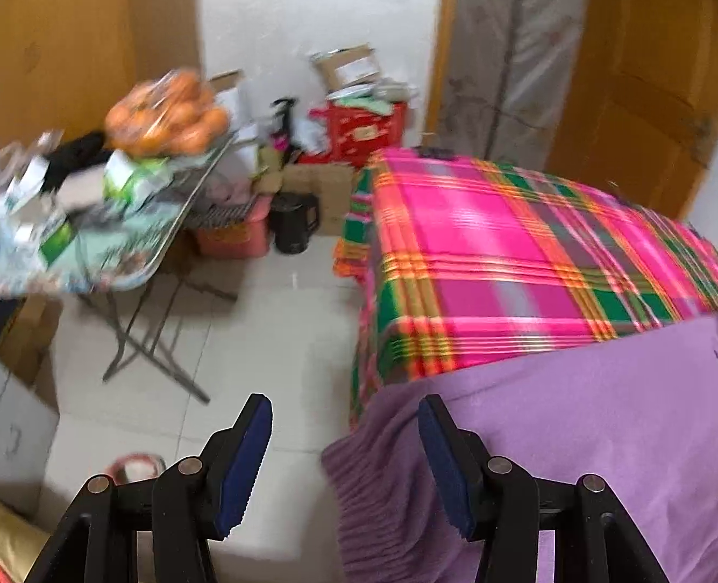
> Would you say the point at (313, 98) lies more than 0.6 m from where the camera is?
Yes.
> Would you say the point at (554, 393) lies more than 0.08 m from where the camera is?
Yes.
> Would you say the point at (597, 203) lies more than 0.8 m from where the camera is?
No.
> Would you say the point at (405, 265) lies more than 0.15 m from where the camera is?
Yes.
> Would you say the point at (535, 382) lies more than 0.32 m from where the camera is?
No.
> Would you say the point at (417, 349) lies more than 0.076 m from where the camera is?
Yes.
